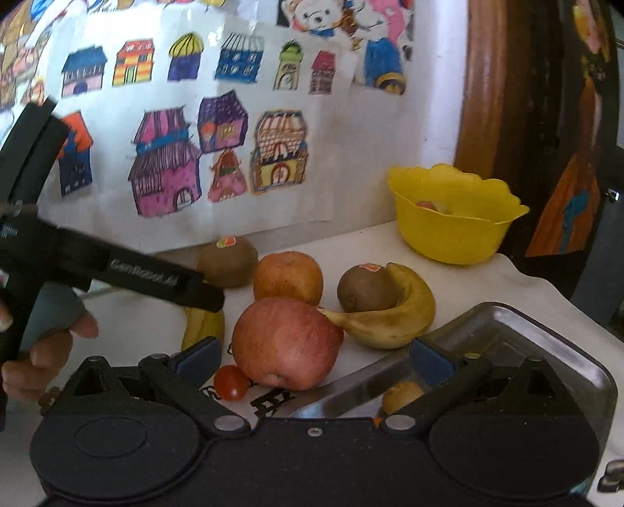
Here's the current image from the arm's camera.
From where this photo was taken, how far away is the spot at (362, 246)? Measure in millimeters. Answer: About 412 mm.
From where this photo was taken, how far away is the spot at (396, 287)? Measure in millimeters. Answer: About 273 mm.
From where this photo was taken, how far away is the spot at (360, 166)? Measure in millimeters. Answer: About 421 mm.
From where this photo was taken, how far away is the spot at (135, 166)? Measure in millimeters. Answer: About 235 mm.
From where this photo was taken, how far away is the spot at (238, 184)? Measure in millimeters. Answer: About 314 mm.
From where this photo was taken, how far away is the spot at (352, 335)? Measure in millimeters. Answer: About 226 mm.
